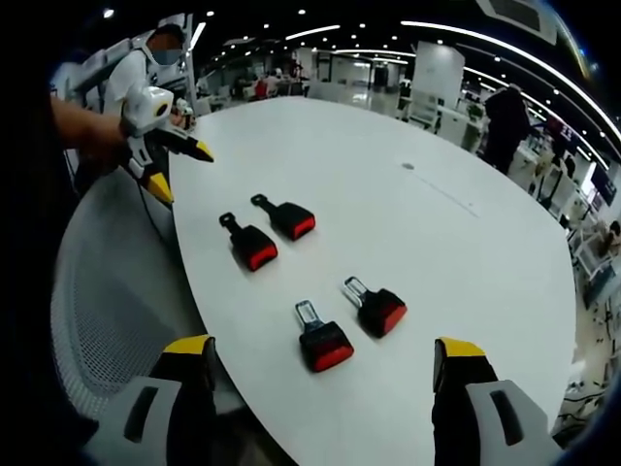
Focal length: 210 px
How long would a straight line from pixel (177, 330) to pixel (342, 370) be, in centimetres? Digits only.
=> 23.0
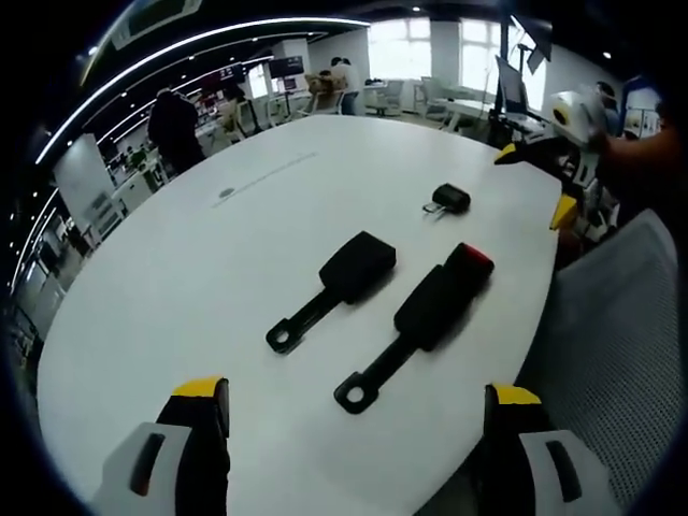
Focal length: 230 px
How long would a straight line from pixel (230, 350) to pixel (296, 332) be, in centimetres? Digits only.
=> 7.6
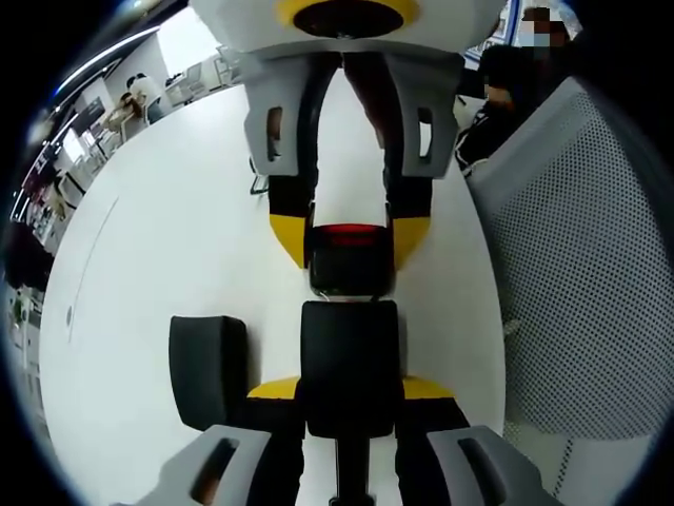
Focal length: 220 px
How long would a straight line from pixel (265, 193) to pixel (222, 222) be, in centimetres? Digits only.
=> 4.9
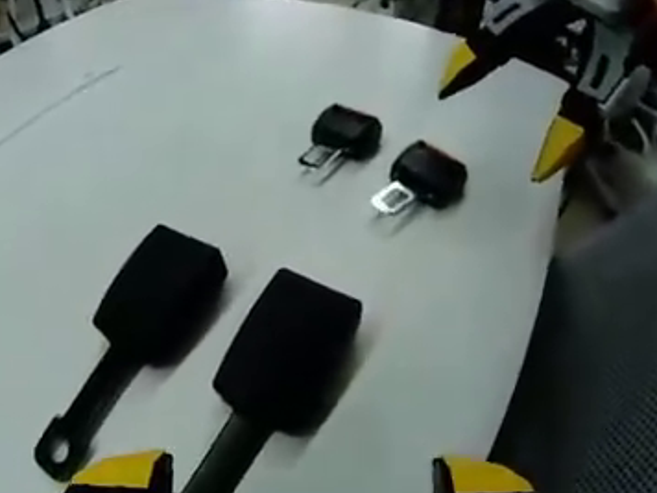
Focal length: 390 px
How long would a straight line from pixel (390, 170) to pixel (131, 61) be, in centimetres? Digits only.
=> 40.6
